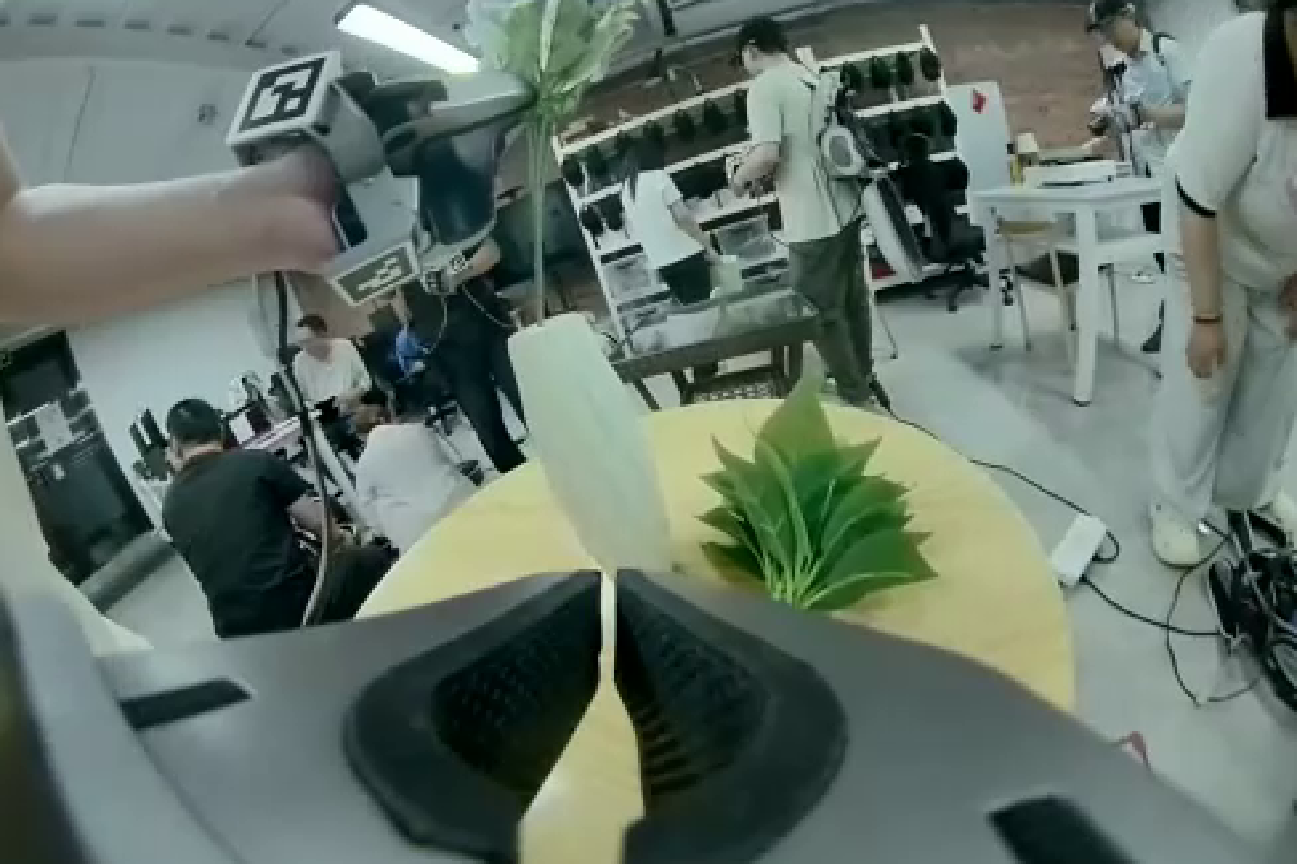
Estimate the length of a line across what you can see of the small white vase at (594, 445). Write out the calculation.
True span ≈ 6.7 cm
Endpoints: (540, 459), (646, 433)
Span in the image = √((646 - 540)² + (459 - 433)²) = 109 px
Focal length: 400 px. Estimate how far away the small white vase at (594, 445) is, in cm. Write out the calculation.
Depth = focal length · true span / span in the image = 400 · 6.7 / 109 = 24.6 cm
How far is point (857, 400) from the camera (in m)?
1.58
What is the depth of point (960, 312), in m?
2.11
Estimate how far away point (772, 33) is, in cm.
126.1
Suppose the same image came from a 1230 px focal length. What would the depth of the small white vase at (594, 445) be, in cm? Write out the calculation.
Depth = focal length · true span / span in the image = 1230 · 6.7 / 109 = 75.6 cm
